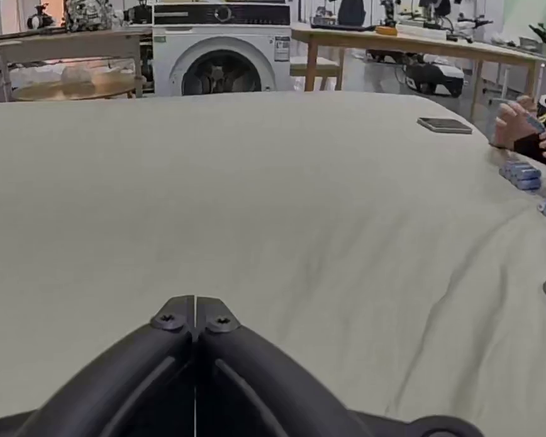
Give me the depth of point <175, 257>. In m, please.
Approximately 0.372 m.
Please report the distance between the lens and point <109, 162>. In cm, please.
The camera is 54.8 cm from point <109, 162>.
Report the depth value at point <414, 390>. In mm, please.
257 mm from the camera.
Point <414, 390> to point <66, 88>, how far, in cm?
It's about 189.8 cm.
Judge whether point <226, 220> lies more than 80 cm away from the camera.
nope
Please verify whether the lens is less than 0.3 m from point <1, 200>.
nope
